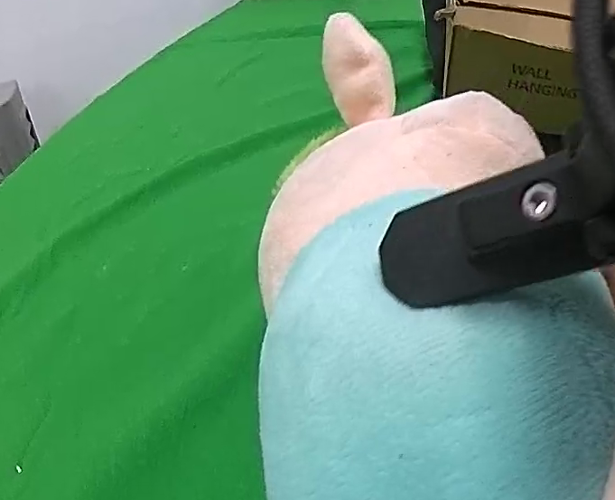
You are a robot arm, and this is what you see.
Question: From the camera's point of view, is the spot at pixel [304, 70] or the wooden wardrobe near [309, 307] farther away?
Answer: Not in view

Question: Is the gap between the camera and the spot at pixel [197, 15] smaller than 890 millimeters? Return a boolean.
Answer: False

Question: Which object, the spot at pixel [4, 325] or the spot at pixel [65, 486], has more distance to the camera?
Answer: The spot at pixel [4, 325]

Question: Work out which of the spot at pixel [147, 85] and the plush pig near [442, 424] is closer to the camera.
Answer: The plush pig near [442, 424]

